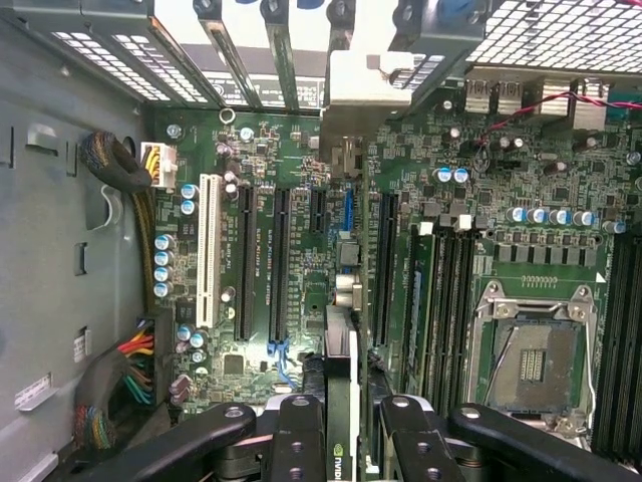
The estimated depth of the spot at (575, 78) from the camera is 8 inches.
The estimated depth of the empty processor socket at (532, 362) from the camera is 9 inches.
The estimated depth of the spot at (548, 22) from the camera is 6 inches.
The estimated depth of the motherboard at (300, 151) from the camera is 9 inches.
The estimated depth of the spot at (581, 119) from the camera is 8 inches.
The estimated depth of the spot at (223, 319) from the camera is 9 inches.
